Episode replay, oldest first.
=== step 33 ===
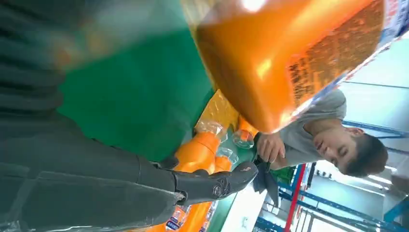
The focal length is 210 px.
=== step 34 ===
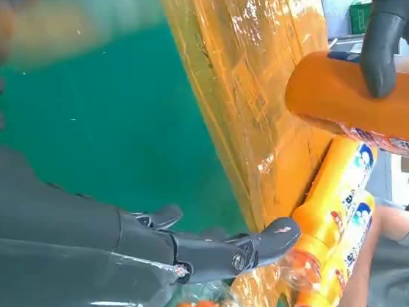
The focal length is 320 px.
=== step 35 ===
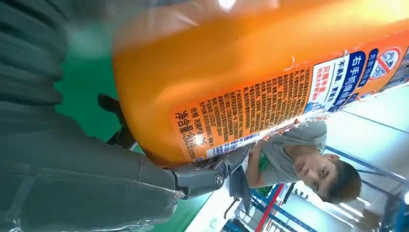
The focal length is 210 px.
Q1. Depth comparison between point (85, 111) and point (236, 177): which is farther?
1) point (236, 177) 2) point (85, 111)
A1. 1

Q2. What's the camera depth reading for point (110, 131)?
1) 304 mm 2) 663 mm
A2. 1

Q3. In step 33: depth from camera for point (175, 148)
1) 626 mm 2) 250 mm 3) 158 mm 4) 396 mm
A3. 4

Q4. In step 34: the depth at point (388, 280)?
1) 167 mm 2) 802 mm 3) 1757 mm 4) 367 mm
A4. 2

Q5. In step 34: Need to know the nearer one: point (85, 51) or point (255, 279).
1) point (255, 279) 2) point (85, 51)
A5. 2

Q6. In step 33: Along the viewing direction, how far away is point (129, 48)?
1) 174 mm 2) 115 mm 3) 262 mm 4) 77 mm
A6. 3

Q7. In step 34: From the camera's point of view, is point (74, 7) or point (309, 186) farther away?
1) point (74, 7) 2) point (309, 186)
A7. 2

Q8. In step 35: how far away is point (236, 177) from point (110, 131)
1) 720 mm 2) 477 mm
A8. 1

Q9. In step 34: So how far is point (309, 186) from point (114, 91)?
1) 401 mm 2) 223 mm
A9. 1

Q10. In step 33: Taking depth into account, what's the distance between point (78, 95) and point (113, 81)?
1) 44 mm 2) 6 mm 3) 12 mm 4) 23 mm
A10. 1

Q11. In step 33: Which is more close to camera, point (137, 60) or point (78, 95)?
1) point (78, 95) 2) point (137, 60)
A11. 1

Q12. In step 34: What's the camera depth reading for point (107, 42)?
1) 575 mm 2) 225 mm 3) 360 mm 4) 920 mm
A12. 2

